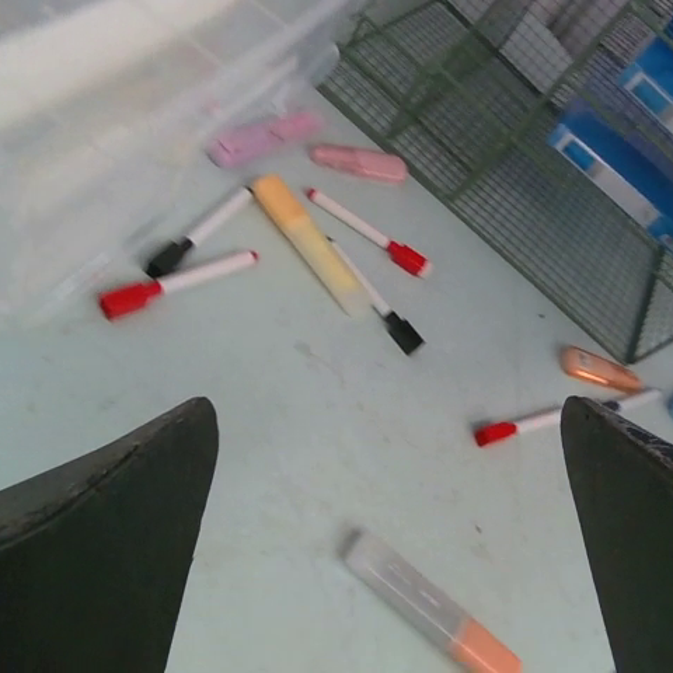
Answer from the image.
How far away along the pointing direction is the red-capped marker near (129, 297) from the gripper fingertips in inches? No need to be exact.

6in

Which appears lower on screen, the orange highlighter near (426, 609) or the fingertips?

The orange highlighter near (426, 609)

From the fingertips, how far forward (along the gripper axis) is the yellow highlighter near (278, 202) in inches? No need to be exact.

10in

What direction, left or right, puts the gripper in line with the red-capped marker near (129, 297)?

Left

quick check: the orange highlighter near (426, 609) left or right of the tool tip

Right

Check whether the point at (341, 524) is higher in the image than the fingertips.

No

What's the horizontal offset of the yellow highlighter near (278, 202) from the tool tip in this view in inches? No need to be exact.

Left by 3in

